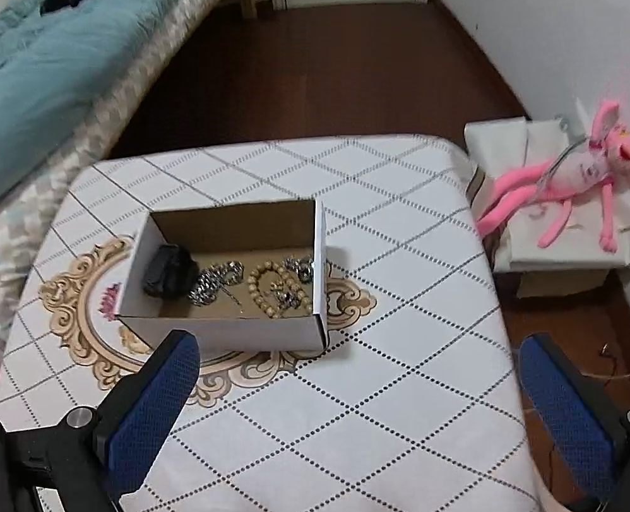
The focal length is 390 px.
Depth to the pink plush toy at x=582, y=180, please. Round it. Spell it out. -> Sixty-five centimetres.
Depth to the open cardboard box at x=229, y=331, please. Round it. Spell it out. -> Thirty centimetres.
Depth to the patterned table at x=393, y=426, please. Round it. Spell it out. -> Twenty-nine centimetres.
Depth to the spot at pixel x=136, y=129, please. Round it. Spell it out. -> One hundred thirty-four centimetres.
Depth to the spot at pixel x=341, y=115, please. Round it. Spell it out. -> One hundred twenty-five centimetres.
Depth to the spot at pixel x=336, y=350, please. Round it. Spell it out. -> Thirty-four centimetres.
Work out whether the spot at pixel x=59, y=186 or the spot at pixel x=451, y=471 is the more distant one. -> The spot at pixel x=59, y=186.
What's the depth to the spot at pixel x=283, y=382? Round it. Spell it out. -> Thirty-two centimetres.
